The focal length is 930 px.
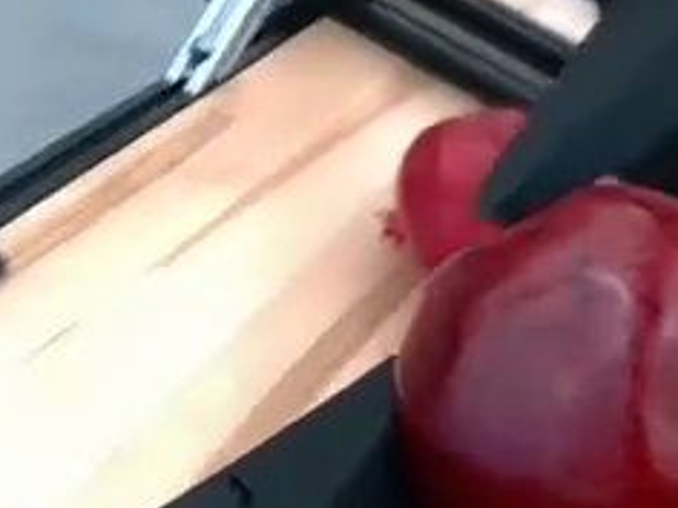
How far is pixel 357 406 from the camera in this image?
0.09 m

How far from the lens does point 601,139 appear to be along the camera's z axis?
94mm

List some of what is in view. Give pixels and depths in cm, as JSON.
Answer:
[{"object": "red apple", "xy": [627, 414], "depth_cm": 7.5}]

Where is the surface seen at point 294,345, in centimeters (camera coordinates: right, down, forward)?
(-1.6, 3.6, 37.5)

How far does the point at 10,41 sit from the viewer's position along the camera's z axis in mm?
1732

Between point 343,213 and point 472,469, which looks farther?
point 343,213

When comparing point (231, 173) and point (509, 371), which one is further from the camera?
point (231, 173)

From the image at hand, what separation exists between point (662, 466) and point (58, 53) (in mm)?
1770

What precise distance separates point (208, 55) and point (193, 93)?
0.02 meters

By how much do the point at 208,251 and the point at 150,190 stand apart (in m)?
0.04

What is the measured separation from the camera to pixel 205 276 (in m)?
0.39

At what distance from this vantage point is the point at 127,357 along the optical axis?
35.9 cm

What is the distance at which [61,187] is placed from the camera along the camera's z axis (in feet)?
1.34

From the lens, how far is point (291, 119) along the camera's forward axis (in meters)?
0.47

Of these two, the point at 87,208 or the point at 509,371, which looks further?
the point at 87,208

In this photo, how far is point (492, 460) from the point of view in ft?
0.26

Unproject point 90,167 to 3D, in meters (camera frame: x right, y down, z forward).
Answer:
(-0.101, -0.036, 0.419)

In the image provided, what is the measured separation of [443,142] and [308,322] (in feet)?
0.30
